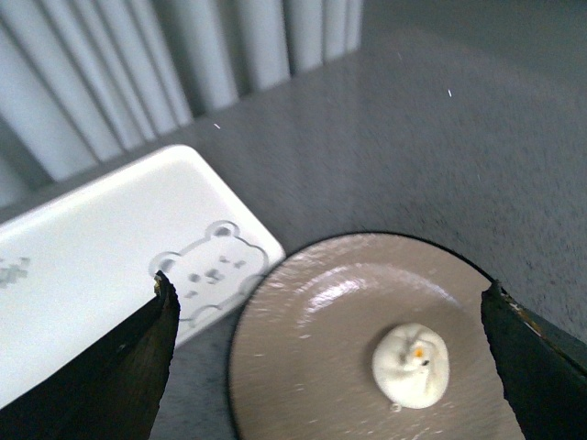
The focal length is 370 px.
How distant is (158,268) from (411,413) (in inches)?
10.95

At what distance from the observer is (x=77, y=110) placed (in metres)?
0.444

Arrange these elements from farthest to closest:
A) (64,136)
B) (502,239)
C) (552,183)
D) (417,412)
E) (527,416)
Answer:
(64,136) → (552,183) → (502,239) → (417,412) → (527,416)

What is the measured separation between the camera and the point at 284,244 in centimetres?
39.0

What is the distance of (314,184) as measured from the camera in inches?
17.49

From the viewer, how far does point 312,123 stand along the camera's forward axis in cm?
53.1

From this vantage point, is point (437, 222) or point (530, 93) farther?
point (530, 93)

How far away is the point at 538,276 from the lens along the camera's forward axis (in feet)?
1.093

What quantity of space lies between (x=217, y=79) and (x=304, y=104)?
13.4 cm

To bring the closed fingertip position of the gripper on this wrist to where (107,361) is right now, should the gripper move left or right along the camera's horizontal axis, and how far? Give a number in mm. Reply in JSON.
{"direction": "left", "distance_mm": 45}

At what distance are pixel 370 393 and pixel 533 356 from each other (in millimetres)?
213

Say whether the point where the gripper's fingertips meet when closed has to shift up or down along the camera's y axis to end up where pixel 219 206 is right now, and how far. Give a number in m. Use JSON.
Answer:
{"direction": "up", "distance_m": 0.044}

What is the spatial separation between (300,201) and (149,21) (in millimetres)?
281

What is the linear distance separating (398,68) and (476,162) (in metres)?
0.258

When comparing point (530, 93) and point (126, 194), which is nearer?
point (126, 194)

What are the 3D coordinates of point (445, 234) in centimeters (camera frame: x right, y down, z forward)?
(15.6, 0.9, 37.5)

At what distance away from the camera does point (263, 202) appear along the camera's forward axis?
435 mm

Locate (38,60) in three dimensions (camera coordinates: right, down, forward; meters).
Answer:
(-0.276, -0.180, 0.393)

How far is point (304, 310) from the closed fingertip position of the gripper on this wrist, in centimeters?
20.7

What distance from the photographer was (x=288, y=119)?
546mm

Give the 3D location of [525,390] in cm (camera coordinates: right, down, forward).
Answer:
(5.3, 3.8, 8.3)

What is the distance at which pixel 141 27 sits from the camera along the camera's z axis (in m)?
0.431

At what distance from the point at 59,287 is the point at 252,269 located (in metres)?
0.207

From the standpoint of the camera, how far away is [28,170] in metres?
0.470

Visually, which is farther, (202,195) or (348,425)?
(202,195)

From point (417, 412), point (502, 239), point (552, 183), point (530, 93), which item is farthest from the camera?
point (530, 93)

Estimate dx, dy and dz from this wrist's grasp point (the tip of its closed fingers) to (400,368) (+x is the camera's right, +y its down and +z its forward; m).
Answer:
(0.064, 0.076, 0.145)
